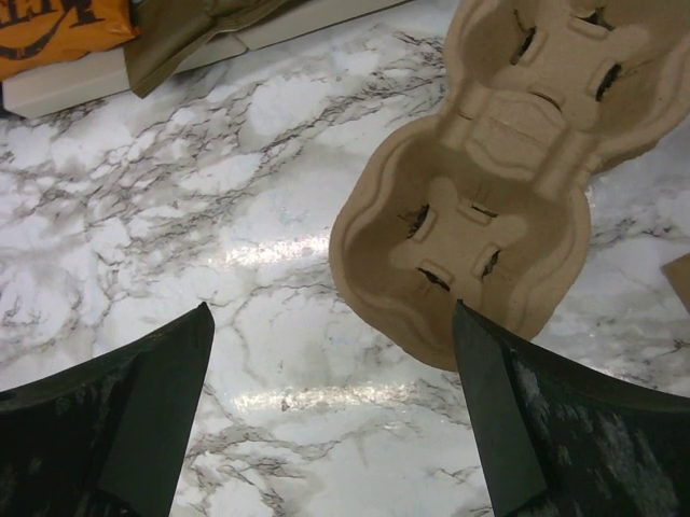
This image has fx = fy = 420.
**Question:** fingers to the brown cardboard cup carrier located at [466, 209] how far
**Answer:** It's 4.5 in.

